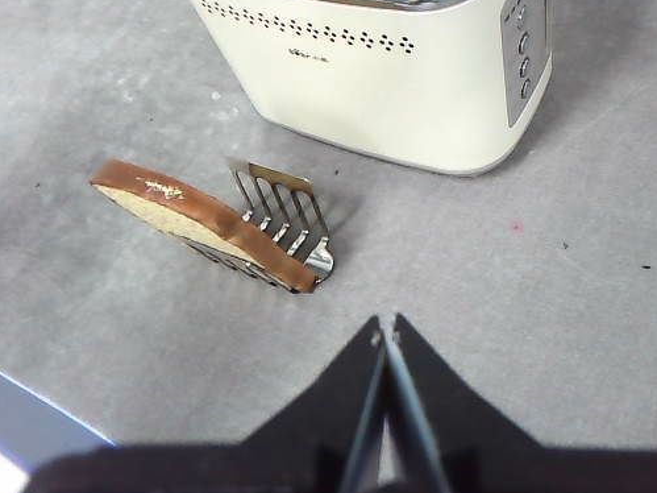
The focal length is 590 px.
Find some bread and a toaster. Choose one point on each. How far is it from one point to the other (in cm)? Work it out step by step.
Bread: at (179, 210), depth ≈ 33.2 cm
Toaster: at (381, 27), depth ≈ 34.9 cm
Difference across the image ≈ 15.5 cm
Depth difference = 34.9 − 33.2 = 1.7 cm
Distance = √(difference across the image² + depth difference²) = √(15.5² + 1.7²) = 15.6 cm
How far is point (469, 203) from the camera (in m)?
0.464
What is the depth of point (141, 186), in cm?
33.6
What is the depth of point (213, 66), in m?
0.625
